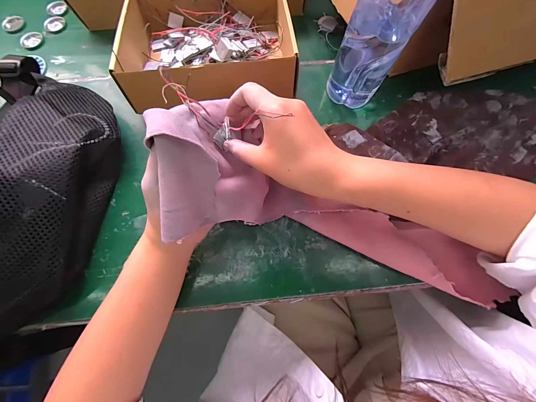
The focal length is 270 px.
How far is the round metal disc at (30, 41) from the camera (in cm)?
41.4
